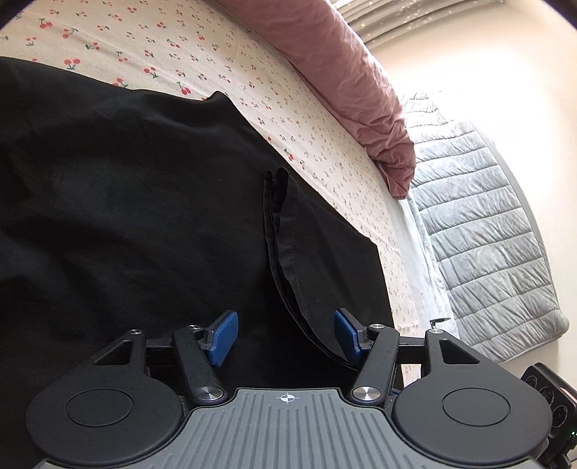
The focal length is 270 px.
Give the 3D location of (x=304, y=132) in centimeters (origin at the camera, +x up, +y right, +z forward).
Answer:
(19.9, 2.7, 42.6)

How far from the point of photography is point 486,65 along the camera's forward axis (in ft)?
4.27

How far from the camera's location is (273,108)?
0.35 m

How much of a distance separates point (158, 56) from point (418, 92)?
6.258 feet

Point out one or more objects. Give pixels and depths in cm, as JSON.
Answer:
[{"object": "cherry-print bed sheet", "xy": [216, 54], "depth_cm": 28.5}, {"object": "grey quilted cover", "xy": [479, 223], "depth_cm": 107.5}]

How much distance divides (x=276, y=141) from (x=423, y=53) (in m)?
2.44

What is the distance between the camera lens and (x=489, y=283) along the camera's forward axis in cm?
96.9

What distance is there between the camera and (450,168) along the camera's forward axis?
1.24 m

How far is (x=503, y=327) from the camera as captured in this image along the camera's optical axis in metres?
0.87

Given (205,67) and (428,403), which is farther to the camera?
(205,67)

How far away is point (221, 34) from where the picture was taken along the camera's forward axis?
310mm

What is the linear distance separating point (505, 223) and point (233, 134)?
1.37 meters

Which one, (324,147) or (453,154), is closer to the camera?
(324,147)

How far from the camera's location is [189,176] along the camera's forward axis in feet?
0.52

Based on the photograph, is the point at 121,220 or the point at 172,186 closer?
the point at 121,220

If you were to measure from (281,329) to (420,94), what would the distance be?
196.4 cm

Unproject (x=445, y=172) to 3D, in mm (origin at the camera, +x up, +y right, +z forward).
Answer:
(418, 845, 1238)

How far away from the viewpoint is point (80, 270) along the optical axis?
93mm
